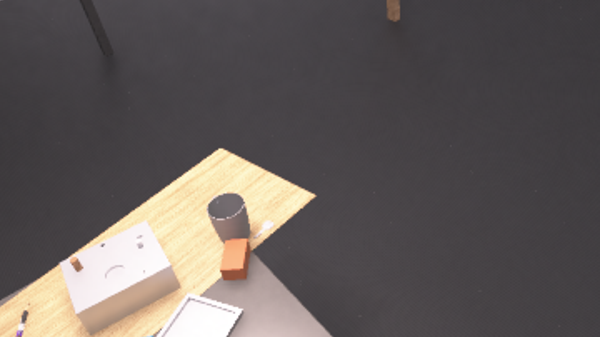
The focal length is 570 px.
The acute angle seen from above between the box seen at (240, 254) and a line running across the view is 87 degrees.
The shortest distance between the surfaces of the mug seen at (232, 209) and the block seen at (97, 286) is 4.2 inches.
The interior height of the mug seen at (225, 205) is 3.0 inches.
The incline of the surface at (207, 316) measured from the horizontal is 1 degree.
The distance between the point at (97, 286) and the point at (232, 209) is 11.7 inches.
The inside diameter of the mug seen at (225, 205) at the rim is 2.9 inches.
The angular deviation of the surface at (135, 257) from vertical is 90 degrees.
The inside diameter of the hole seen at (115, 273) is 1.5 inches.
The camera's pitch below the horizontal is 38 degrees.
